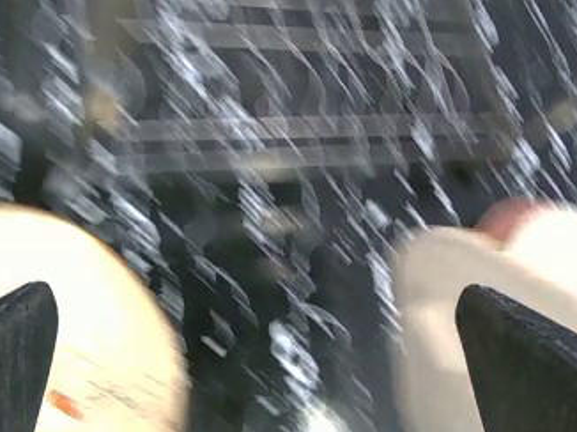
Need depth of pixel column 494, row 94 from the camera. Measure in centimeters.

72.4 centimeters.

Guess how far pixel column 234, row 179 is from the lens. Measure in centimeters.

55.4 centimeters.

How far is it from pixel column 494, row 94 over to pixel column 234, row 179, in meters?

0.324 meters.

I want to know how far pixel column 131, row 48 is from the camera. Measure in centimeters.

55.9 centimeters.

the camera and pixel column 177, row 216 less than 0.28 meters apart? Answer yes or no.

No.

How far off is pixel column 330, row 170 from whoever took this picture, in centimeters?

59.8 centimeters.

